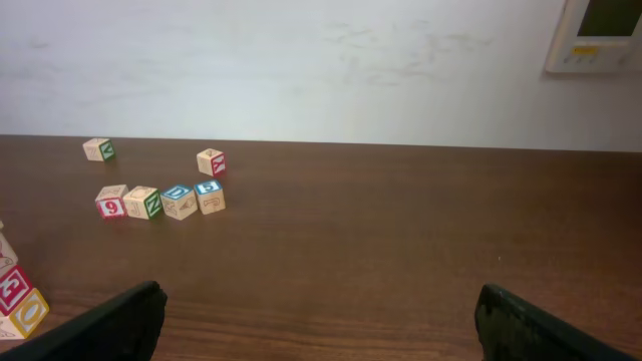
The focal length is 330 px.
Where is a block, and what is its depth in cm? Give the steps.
Location: (177, 197)
Edges: (164, 210), (194, 194)
Apparent size = sqrt((194 - 164)**2 + (210 - 194)**2) = 34 px
Physical size ~ 4.3 cm
Distance from the camera = focal length * physical size / apparent size = 330 * 4.3 / 34 = 41.7 cm
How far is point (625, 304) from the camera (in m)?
0.297
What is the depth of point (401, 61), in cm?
54.9
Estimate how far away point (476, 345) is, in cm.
26.1
